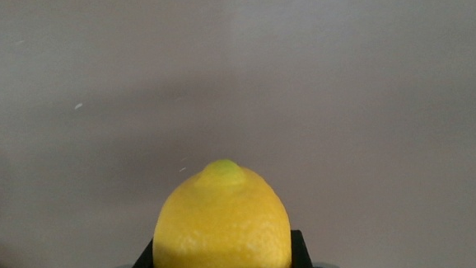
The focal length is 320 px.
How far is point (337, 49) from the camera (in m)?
0.405
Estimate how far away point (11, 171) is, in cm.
43.7
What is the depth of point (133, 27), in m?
0.392
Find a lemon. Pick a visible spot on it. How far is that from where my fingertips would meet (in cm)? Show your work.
Where the fingertips would meet: at (228, 244), depth ~ 16.4 cm
Lemon: at (222, 234), depth ~ 12.1 cm
Ahead = object depth - fingertip depth = 12.1 - 16.4 = -4.3 cm
Right of the fingertips ~ 0.1 cm
Down from the fingertips ~ -1.9 cm
Straight-line distance = sqrt(ahead**2 + right**2 + down**2) = sqrt((-4.3)**2 + 0.1**2 + (-1.9)**2) = 4.7 cm
